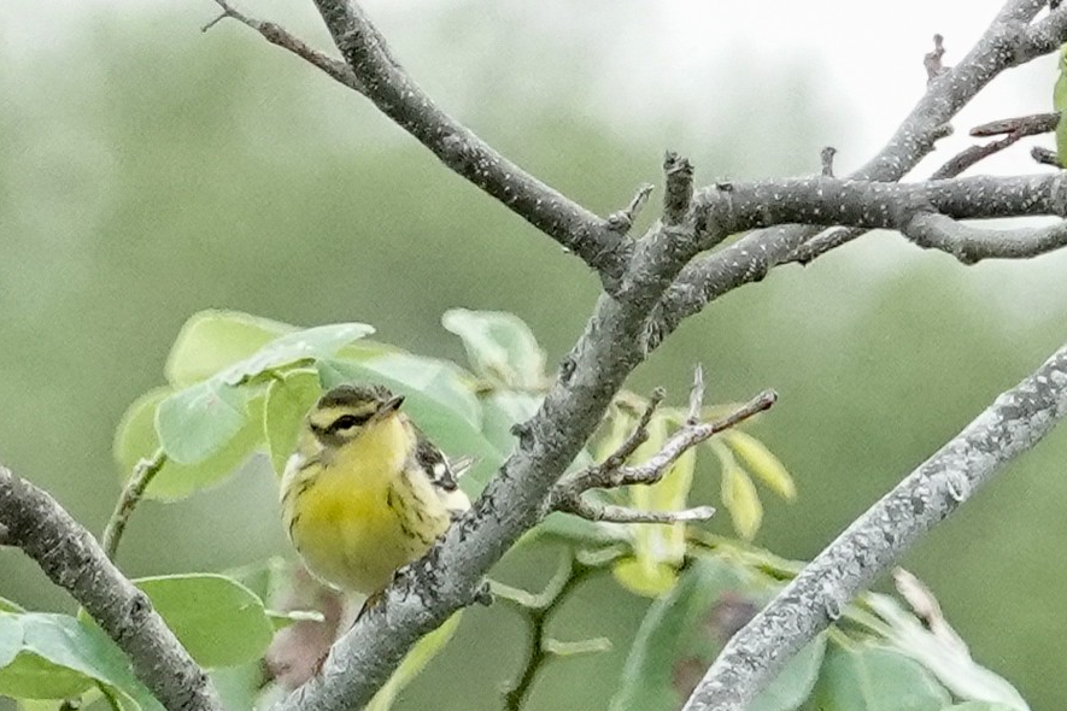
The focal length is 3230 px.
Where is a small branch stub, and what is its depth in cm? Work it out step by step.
Position in the image: (650, 466)
Endpoints: (551, 510), (769, 391)
Span in the image = sqrt((769 - 551)**2 + (510 - 391)**2) = 248 px
Actual span ~ 6.4 cm
Depth = focal length * actual span / span in the image = 3230 * 6.4 / 248 = 83.4 cm
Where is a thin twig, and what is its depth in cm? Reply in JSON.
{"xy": [72, 704], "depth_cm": 100.0}
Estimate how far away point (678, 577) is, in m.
1.090
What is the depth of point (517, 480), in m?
0.800
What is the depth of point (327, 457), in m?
1.349
